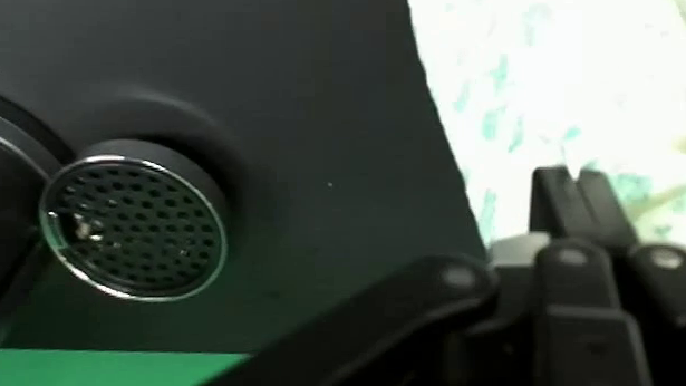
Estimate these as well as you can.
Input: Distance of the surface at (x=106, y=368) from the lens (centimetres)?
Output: 52.4 centimetres
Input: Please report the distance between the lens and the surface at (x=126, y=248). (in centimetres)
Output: 42.0 centimetres
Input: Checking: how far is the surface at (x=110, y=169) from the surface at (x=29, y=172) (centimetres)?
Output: 5.1 centimetres
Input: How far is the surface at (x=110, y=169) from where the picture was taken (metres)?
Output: 0.389 metres
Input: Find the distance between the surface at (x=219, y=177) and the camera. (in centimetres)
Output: 42.4 centimetres
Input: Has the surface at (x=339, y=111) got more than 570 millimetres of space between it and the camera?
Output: no
